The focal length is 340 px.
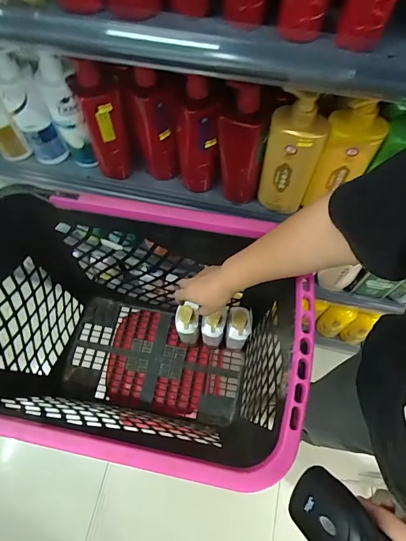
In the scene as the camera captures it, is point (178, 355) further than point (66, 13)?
Yes

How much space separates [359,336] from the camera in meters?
1.12

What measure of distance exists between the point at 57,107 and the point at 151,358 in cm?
60.6

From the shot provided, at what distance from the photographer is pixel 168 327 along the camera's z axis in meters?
0.93

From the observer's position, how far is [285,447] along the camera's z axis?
42.1 cm

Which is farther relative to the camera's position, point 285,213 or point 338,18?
point 285,213

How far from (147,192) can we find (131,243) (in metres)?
0.12

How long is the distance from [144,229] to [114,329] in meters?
0.42

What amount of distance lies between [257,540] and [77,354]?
0.89m

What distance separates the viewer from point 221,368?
0.89 m

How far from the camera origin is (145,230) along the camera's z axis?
0.60m

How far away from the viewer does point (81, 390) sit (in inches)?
32.40

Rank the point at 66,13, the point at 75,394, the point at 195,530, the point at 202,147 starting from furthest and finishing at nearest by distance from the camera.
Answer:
the point at 195,530
the point at 75,394
the point at 202,147
the point at 66,13

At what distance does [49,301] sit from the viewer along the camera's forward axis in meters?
0.78

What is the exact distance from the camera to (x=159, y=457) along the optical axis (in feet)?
1.38

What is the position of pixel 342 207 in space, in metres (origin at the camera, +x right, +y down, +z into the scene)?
(0.144, -0.065, 0.353)

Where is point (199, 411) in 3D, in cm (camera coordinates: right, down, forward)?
(-0.9, 34.6, 83.8)

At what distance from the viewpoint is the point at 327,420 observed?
0.75 metres

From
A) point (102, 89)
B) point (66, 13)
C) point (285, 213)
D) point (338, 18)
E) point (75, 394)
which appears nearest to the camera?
point (338, 18)

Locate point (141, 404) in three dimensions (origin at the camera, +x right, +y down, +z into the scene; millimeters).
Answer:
(-155, 337, 861)

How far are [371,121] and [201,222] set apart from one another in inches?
11.27

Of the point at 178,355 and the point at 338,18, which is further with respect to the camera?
the point at 178,355

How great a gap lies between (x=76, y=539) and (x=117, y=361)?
0.68m
